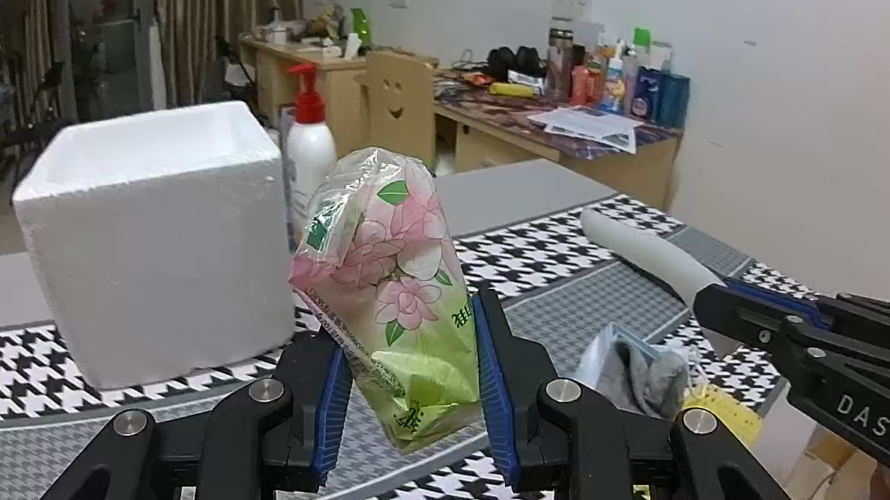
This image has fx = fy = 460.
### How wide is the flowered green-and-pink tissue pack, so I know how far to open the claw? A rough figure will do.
3 centimeters

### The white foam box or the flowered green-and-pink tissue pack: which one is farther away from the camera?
the white foam box

